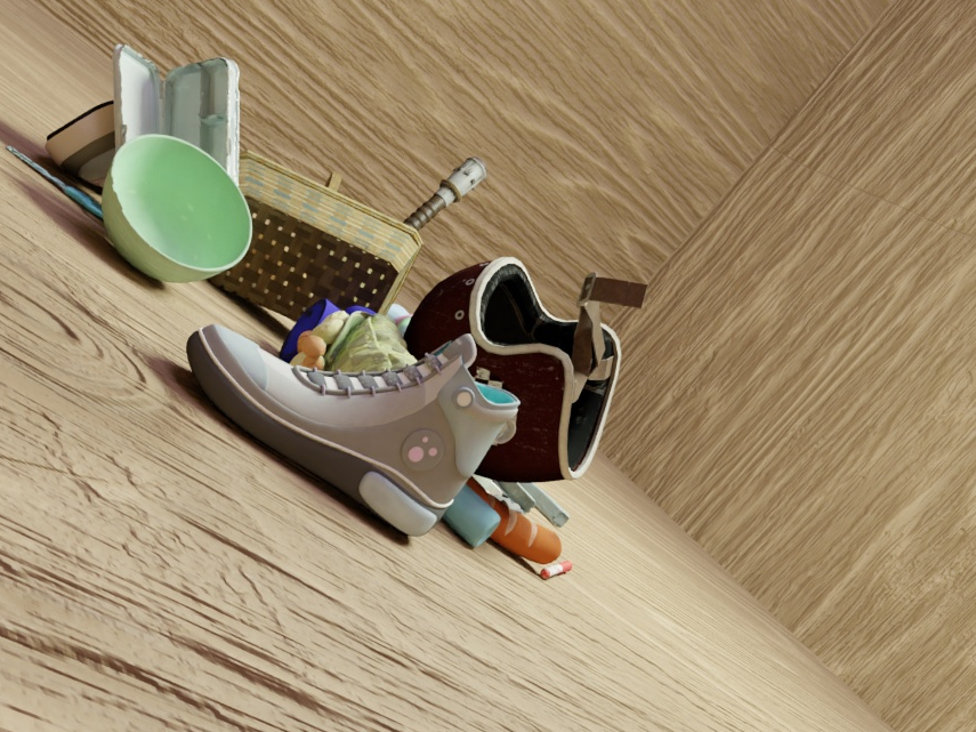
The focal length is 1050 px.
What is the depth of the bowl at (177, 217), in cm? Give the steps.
Edges: (102, 210), (249, 211)
Real size parallel to the image plane: about 14.2 cm
Size in the image = sqrt((249 - 102)^2 + (211 - 210)^2) = 147 px
Distance from the camera = focal length * real size / size in the image = 1050 * 14.2 / 147 = 101.4 cm
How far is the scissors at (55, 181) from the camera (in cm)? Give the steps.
Edges: (8, 145), (102, 218)
Real size parallel to the image plane: about 12.0 cm
Size in the image = sqrt((102 - 8)^2 + (218 - 145)^2) = 119 px
Distance from the camera = focal length * real size / size in the image = 1050 * 12.0 / 119 = 105.9 cm
